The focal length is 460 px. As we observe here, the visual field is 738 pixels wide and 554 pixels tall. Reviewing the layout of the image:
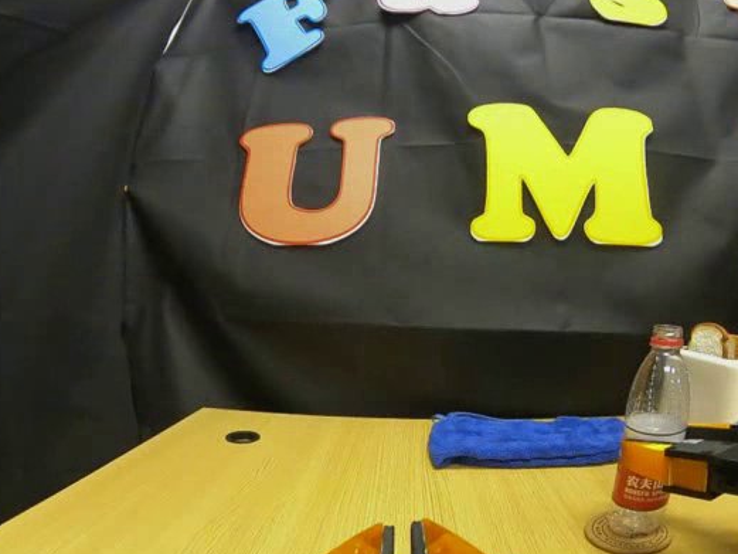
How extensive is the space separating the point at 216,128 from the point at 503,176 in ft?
1.952

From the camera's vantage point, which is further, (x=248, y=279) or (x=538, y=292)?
(x=248, y=279)

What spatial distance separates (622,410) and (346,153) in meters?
0.728

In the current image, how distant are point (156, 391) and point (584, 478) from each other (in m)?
0.799

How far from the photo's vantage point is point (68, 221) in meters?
0.714

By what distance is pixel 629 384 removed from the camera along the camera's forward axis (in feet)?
2.170

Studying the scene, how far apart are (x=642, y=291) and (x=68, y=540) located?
86.6cm

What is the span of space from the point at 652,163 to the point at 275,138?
0.713m

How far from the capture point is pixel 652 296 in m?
0.658

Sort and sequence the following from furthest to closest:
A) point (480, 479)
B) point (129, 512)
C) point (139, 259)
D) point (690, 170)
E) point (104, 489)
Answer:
point (139, 259)
point (690, 170)
point (480, 479)
point (104, 489)
point (129, 512)

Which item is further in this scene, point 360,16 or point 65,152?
point 360,16

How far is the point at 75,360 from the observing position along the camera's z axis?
699 millimetres

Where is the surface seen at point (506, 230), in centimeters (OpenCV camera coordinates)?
(22.9, -9.4, 73.7)

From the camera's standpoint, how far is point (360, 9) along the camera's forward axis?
87.3 centimetres

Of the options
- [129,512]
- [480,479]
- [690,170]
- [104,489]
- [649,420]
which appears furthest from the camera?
[690,170]

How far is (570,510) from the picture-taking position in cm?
37.5

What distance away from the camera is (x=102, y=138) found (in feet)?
2.568

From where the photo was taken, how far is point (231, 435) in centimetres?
62.1

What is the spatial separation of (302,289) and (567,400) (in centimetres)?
50.9

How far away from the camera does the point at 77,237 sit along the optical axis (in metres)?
0.733

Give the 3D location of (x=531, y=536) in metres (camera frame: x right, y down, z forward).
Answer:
(0.149, 0.268, 0.333)

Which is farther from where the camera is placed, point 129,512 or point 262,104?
point 262,104

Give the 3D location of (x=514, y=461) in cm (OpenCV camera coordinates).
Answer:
(18.8, 26.7, 51.6)
